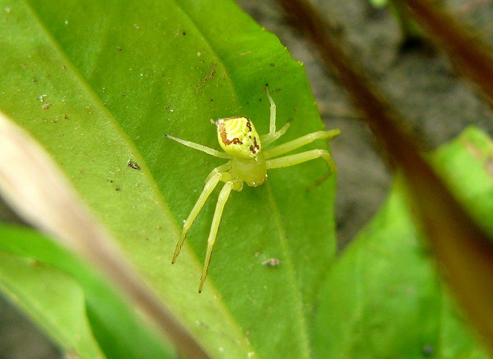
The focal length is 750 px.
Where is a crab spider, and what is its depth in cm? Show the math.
Position in the image: (246, 165)
Opposite edges: (171, 262), (290, 123)
Apparent size = sqrt((290 - 171)^2 + (262 - 123)^2) = 183 px
True size: about 1.5 cm
Distance from the camera = focal length * true size / apparent size = 750 * 1.5 / 183 = 6.1 cm
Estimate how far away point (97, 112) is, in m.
0.05
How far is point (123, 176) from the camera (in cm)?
5.4
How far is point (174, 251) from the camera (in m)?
0.06
